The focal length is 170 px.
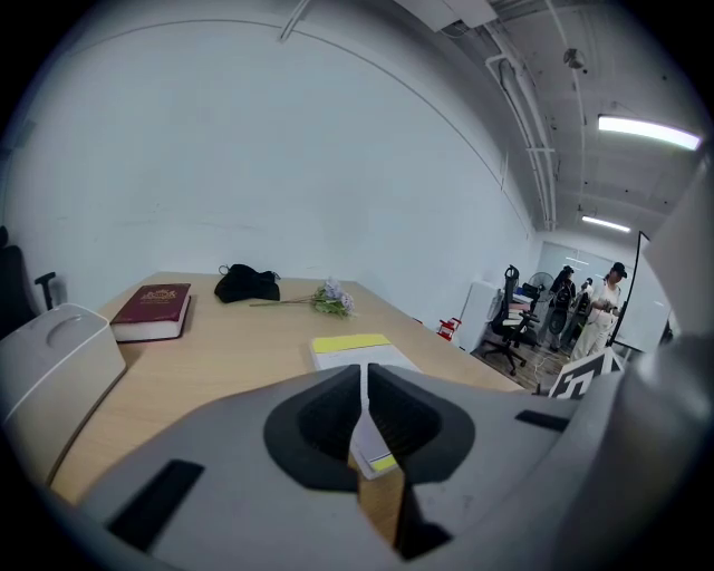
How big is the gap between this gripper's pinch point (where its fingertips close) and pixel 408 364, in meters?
0.25

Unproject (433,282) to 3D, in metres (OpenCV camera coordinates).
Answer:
(0.611, -0.007, 1.350)

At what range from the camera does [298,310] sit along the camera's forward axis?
0.48 metres

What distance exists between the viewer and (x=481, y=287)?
5.563 ft

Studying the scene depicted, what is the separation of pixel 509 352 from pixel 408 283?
1757 millimetres

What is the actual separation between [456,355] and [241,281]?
0.71 metres

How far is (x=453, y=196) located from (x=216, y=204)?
5.111 ft

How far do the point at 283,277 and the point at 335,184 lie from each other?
1.692 feet

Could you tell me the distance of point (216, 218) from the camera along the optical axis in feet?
1.79

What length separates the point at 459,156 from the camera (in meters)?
1.11

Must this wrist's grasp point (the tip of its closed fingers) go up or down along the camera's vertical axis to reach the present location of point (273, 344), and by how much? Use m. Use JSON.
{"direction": "down", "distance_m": 0.070}

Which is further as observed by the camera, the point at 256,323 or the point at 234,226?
the point at 234,226

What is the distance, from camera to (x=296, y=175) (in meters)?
0.65

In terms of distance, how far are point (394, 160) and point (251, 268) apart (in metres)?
0.96

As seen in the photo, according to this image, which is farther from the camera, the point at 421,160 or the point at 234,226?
the point at 421,160

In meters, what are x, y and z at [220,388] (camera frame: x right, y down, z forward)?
(-0.202, 0.152, 0.177)

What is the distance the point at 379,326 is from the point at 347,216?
59.6 cm

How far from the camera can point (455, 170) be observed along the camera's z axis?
1128mm

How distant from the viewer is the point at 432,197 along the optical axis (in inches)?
42.56

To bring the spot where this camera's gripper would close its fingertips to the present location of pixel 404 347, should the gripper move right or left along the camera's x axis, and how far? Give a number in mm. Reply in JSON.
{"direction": "right", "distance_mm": 102}

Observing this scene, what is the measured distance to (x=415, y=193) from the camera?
39.26 inches

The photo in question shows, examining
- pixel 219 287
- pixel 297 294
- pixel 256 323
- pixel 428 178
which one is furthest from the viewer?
pixel 428 178

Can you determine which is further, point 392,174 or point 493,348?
point 493,348

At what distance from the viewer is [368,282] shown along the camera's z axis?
3.342 feet

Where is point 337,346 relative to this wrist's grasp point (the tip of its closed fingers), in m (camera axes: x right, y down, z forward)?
(-0.055, 0.075, 0.220)

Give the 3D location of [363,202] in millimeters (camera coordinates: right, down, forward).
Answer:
(13, -435, 848)

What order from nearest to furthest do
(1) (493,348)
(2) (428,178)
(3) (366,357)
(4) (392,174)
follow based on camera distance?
1. (3) (366,357)
2. (4) (392,174)
3. (2) (428,178)
4. (1) (493,348)
